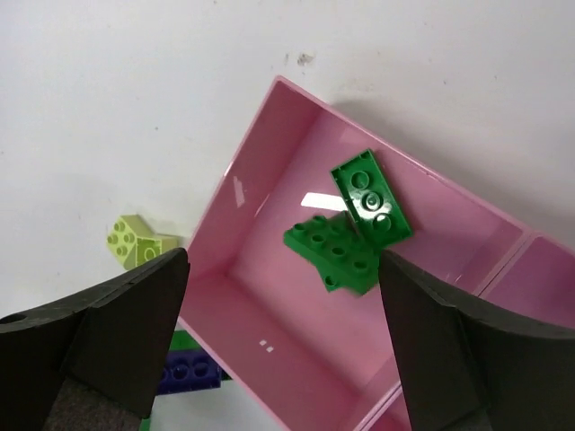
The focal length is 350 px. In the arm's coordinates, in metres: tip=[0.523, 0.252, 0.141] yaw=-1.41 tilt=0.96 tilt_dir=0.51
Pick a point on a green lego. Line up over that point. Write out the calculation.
Green lego: at (375, 213)
Going straight down, the gripper lands at: (345, 243)
Offset right in the image ≈ 0.015 m
Offset up in the image ≈ 0.019 m
Image right, in the arm's axes = (cos(yaw), sin(yaw)) = (cos(-1.41), sin(-1.41)) = (0.160, -0.987)
Image up, in the arm's axes = (-sin(yaw), cos(yaw)) = (0.987, 0.160)
Move = offset right * image right + offset up * image up = 0.015 * (0.160, -0.987) + 0.019 * (0.987, 0.160) = (0.021, -0.012) m
Goal = tip + move = (0.523, 0.252) + (0.021, -0.012) = (0.544, 0.240) m
Distance to move = sqrt(0.021^2 + (-0.012)^2) = 0.024 m
Lined up before moving (within 0.02 m)? 0.024 >= 0.02, so no
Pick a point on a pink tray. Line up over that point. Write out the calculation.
Pink tray: at (310, 350)
Going straight down, the gripper lands at: (345, 243)
Offset right in the image ≈ -0.038 m
Offset up in the image ≈ -0.086 m
Image right, in the arm's axes = (cos(yaw), sin(yaw)) = (cos(-1.41), sin(-1.41)) = (0.160, -0.987)
Image up, in the arm's axes = (-sin(yaw), cos(yaw)) = (0.987, 0.160)
Move = offset right * image right + offset up * image up = -0.038 * (0.160, -0.987) + (-0.086) * (0.987, 0.160) = (-0.091, 0.024) m
Goal = tip + move = (0.523, 0.252) + (-0.091, 0.024) = (0.432, 0.276) m
Distance to move = sqrt((-0.091)^2 + 0.024^2) = 0.094 m
Lined up before moving (within 0.02 m)? 0.094 >= 0.02, so no
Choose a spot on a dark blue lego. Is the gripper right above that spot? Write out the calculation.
Dark blue lego: at (190, 370)
Going straight down, the gripper lands at: (345, 243)
Offset right in the image ≈ -0.125 m
Offset up in the image ≈ -0.105 m
Image right, in the arm's axes = (cos(yaw), sin(yaw)) = (cos(-1.41), sin(-1.41)) = (0.160, -0.987)
Image up, in the arm's axes = (-sin(yaw), cos(yaw)) = (0.987, 0.160)
Move = offset right * image right + offset up * image up = -0.125 * (0.160, -0.987) + (-0.105) * (0.987, 0.160) = (-0.124, 0.107) m
Goal = tip + move = (0.523, 0.252) + (-0.124, 0.107) = (0.399, 0.359) m
Distance to move = sqrt((-0.124)^2 + 0.107^2) = 0.164 m
Lined up (within 0.02 m)? 0.164 >= 0.02, so no
